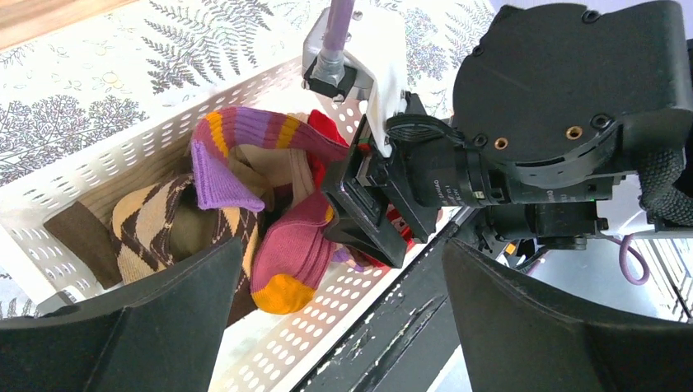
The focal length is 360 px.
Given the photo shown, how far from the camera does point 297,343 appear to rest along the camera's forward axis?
289 millimetres

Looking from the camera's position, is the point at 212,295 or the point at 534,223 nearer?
the point at 212,295

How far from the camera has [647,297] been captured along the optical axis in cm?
69.7

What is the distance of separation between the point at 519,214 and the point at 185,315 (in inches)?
17.24

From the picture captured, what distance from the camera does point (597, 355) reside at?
0.058m

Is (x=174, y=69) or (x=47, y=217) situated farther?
(x=174, y=69)

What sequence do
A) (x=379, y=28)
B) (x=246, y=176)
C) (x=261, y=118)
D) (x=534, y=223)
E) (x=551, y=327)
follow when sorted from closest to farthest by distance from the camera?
(x=551, y=327) → (x=379, y=28) → (x=261, y=118) → (x=246, y=176) → (x=534, y=223)

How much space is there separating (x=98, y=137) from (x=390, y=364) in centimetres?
36.4

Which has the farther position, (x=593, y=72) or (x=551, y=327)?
(x=593, y=72)

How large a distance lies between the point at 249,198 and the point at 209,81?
0.522 ft

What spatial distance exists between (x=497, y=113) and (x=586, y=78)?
0.090 ft

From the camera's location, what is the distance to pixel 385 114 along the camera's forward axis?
190 mm

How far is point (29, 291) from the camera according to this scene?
19.6cm

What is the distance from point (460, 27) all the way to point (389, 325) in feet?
1.448

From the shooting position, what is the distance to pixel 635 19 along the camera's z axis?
10.5cm

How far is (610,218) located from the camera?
35.2 cm

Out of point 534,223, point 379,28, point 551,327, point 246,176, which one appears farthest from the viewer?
point 534,223

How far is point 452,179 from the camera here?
20.5cm

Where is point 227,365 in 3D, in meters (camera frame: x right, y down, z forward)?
(-0.107, 0.151, 0.312)

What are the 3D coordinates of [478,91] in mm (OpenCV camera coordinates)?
(48, -39, 130)

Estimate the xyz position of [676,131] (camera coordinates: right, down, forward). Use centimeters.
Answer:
(10.6, -2.1, 11.3)

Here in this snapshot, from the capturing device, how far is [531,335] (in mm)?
78

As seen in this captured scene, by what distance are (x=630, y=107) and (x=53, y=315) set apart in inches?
6.10
